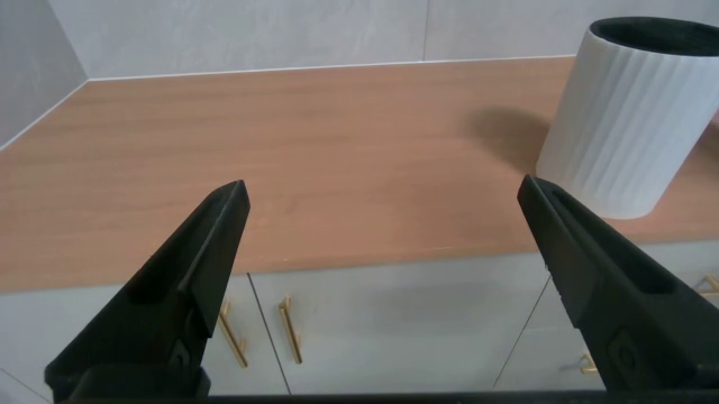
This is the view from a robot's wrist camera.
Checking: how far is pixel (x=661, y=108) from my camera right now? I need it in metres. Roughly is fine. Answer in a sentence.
From where the picture was taken, pixel (x=661, y=108) is about 0.37 metres away.
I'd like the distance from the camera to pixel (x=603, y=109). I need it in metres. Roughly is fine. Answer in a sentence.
The depth of pixel (x=603, y=109) is 0.40 metres.
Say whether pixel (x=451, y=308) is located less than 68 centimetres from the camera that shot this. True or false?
True
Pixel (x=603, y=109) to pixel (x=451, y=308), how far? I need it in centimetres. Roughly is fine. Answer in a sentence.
The Euclidean distance from pixel (x=603, y=109) to pixel (x=451, y=308) measures 32 centimetres.
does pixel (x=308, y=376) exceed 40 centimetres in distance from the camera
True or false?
True
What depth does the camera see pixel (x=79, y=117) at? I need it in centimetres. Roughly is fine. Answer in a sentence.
From where the picture was taken, pixel (x=79, y=117) is about 69 centimetres away.
